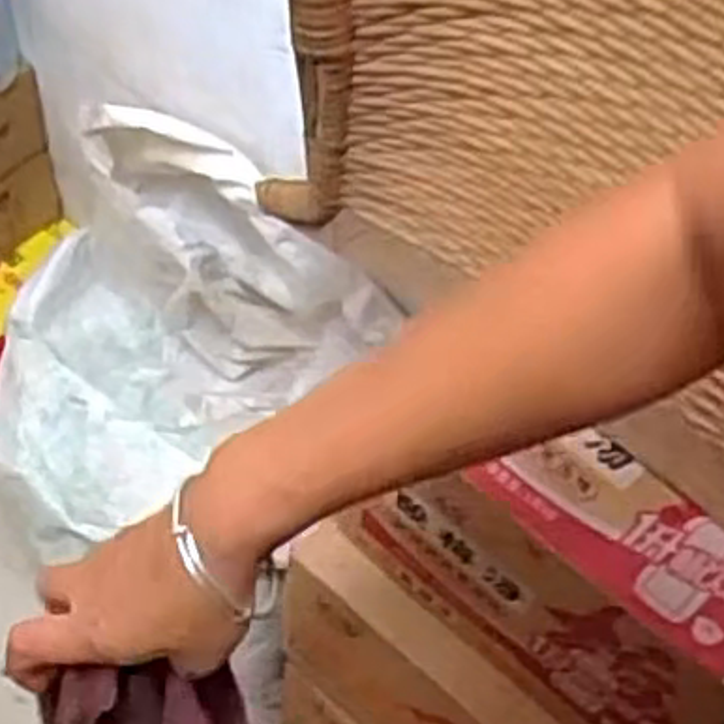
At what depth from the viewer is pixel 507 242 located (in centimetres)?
83.2

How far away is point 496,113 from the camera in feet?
2.593

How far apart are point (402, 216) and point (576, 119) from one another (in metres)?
0.137

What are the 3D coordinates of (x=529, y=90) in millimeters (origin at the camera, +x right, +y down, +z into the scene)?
(96, -158, 774)

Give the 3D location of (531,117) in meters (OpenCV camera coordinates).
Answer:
(0.098, -0.144, 0.781)

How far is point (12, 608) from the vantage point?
1.471m

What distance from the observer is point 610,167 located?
0.771 m

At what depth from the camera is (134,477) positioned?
1.257 meters

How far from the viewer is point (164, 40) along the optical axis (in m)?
1.131

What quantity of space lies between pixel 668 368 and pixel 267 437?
0.471ft

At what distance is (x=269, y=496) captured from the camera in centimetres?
45.5

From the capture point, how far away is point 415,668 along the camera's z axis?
1000 mm

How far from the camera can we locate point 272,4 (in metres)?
1.037

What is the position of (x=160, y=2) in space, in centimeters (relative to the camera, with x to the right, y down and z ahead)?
(-18.1, -31.4, 111.1)

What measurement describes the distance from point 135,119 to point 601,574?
62.7cm
